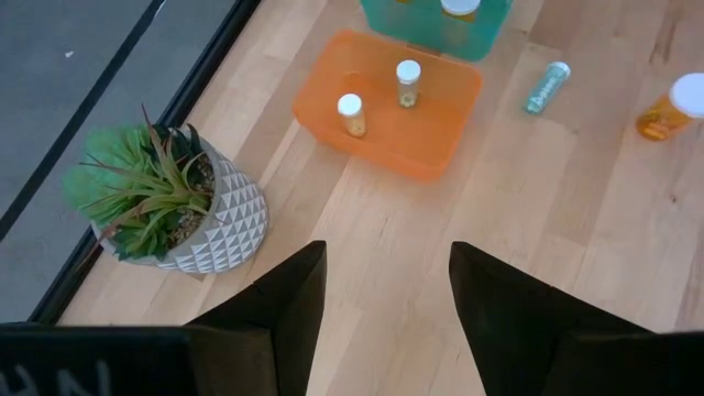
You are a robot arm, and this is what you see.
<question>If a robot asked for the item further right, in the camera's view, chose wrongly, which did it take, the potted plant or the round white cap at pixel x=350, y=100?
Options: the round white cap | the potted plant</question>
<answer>the potted plant</answer>
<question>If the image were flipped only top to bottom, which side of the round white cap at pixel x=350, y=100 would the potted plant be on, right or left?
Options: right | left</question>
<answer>left</answer>
